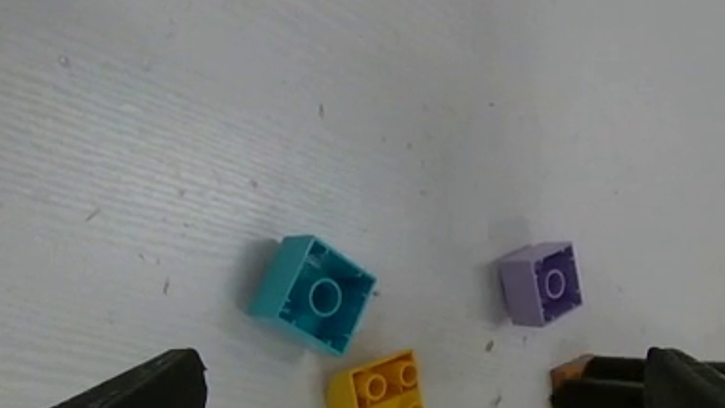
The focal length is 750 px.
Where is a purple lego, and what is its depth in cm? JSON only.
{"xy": [541, 287], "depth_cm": 33.5}
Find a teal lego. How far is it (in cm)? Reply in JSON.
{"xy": [314, 293], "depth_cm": 26.1}
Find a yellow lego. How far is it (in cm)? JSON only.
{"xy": [376, 407], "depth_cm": 27.4}
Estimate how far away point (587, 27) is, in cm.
38.6
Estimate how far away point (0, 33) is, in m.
0.203
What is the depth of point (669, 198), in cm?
44.5
